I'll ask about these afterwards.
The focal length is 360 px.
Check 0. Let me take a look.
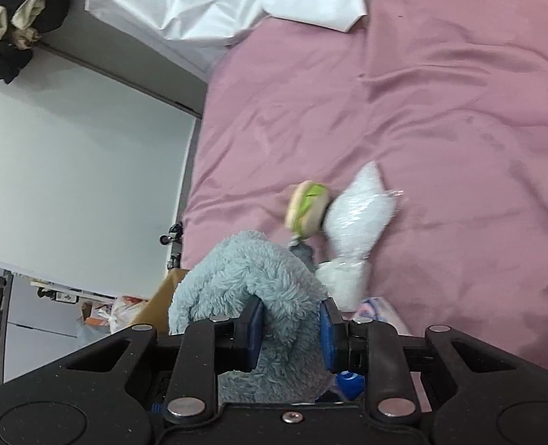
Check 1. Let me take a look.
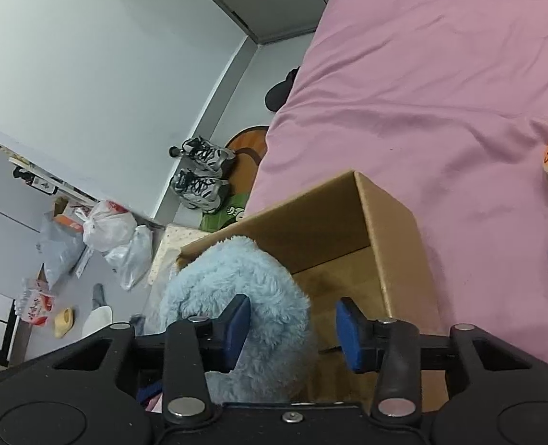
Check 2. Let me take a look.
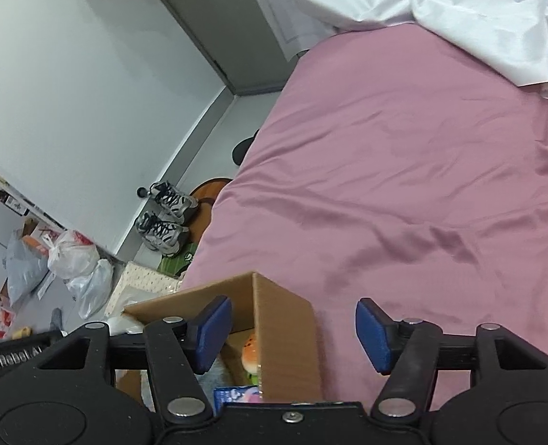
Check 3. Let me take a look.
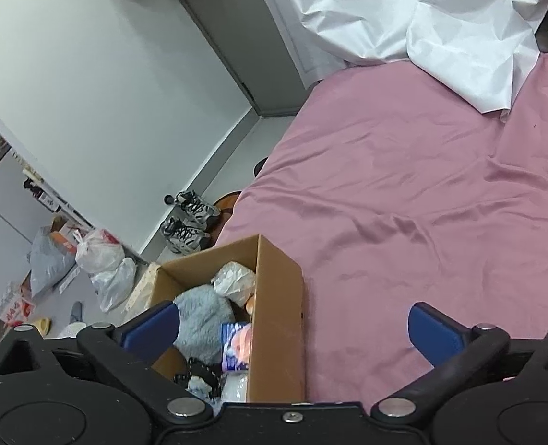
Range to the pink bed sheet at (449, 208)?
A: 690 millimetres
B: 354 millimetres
B
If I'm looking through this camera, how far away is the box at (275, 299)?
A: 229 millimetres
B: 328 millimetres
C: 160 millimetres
B
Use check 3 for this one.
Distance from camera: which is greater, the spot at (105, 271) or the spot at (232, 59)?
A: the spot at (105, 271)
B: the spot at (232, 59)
B
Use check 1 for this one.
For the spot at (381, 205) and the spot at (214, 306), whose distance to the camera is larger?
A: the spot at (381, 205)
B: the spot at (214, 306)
A
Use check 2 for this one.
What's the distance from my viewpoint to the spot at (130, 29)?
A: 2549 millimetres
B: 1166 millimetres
B
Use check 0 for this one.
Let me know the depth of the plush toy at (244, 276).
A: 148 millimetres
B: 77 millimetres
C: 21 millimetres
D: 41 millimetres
A
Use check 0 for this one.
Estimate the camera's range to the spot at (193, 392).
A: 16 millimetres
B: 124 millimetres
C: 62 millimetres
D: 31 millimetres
C
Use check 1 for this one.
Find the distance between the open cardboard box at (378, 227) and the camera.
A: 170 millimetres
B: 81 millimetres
A
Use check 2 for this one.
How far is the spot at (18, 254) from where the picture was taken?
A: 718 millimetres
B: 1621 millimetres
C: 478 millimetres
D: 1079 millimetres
B
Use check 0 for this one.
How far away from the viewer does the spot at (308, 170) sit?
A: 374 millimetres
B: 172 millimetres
A
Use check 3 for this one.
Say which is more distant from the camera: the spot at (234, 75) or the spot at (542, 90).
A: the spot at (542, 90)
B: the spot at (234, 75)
B
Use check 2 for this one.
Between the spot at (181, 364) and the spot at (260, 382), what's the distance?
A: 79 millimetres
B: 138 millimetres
B
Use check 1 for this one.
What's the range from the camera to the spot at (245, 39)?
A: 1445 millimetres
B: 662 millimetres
A
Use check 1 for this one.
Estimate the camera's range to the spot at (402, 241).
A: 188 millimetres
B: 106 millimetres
A
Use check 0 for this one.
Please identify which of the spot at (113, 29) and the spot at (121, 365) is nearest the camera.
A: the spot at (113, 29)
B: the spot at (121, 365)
B
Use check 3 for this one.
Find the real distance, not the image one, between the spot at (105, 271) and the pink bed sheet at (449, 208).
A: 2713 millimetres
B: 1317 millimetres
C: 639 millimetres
B
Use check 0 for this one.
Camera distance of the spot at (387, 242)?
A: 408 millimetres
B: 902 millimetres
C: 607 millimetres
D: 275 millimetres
D
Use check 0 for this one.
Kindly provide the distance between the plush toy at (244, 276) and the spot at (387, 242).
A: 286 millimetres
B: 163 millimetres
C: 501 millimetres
B
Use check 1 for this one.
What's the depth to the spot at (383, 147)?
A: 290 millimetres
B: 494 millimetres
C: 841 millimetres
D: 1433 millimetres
A
